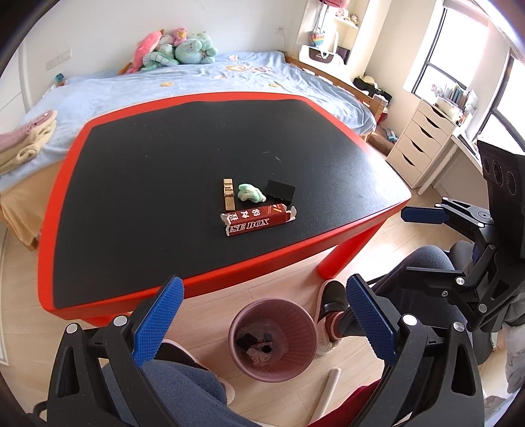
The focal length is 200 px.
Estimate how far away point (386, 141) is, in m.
1.546
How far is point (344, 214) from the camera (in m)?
0.292
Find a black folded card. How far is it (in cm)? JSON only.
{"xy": [280, 190], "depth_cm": 28.0}
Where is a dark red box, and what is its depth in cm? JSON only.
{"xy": [258, 219], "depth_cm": 24.0}
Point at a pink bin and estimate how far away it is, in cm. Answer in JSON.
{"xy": [272, 338], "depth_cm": 56.0}
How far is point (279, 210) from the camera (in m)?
0.253
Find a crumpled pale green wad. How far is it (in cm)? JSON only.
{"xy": [251, 192], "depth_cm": 25.9}
